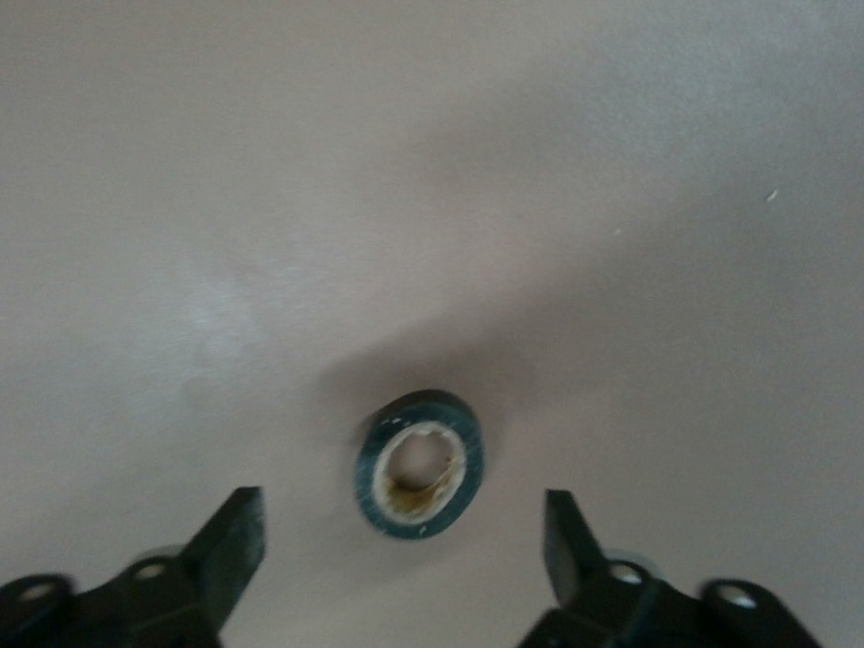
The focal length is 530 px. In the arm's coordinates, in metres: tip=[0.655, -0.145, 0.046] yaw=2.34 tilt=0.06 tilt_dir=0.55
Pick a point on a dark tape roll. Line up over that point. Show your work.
Dark tape roll: at (400, 512)
Going straight down, the gripper lands at: (412, 464)
Error right in the image ≈ -0.005 m
Error up in the image ≈ -0.014 m
Image right, in the arm's axes = (cos(yaw), sin(yaw)) = (cos(2.34), sin(2.34)) = (-0.696, 0.718)
Image up, in the arm's axes = (-sin(yaw), cos(yaw)) = (-0.718, -0.696)
Move = error right × image right + error up × image up = -0.005 × (-0.696, 0.718) + (-0.014) × (-0.718, -0.696) = (0.014, 0.006) m
New position = tip + move = (0.655, -0.145) + (0.014, 0.006) = (0.669, -0.139) m
Distance to move = √(0.014² + 0.006²) = 0.015 m
Lined up before moving (within 0.02 m)? 0.015 < 0.02, so yes
